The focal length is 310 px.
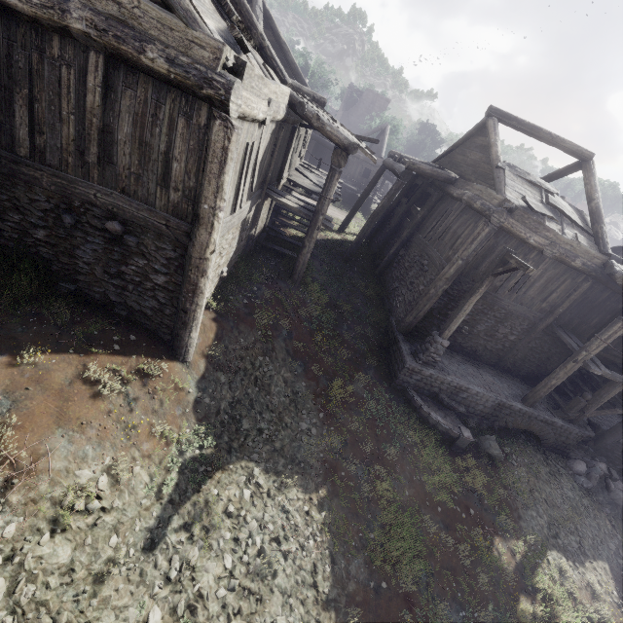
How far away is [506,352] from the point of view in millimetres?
13883

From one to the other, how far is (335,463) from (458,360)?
7675 millimetres

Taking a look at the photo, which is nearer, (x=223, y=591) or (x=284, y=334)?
(x=223, y=591)

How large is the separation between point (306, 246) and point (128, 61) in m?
7.07

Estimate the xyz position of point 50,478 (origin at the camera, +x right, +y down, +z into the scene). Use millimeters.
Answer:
(-3835, 2449, 4570)

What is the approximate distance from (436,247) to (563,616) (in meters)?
11.7

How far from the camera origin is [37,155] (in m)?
5.56

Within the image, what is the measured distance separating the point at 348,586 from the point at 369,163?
31.3 meters

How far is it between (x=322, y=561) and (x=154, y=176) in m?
8.54

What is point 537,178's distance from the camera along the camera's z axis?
11977 millimetres

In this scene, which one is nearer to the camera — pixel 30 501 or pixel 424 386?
pixel 30 501

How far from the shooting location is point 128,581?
5098 millimetres

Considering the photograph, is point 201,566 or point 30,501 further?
point 201,566

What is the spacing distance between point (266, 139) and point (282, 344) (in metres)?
5.95

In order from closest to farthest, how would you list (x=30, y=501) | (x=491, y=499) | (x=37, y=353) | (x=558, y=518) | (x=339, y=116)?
(x=30, y=501) → (x=37, y=353) → (x=491, y=499) → (x=558, y=518) → (x=339, y=116)

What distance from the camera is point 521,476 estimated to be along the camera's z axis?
36.8 feet

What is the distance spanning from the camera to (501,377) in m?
13.7

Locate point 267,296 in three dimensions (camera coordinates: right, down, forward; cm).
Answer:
(-146, -50, 1024)

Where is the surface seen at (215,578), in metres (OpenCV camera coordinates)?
(-1.79, 5.00, 5.83)

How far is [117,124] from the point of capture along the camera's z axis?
521cm

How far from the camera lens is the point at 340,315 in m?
13.3

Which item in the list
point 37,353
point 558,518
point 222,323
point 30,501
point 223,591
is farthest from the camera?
point 558,518

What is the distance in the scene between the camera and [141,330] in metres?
6.89
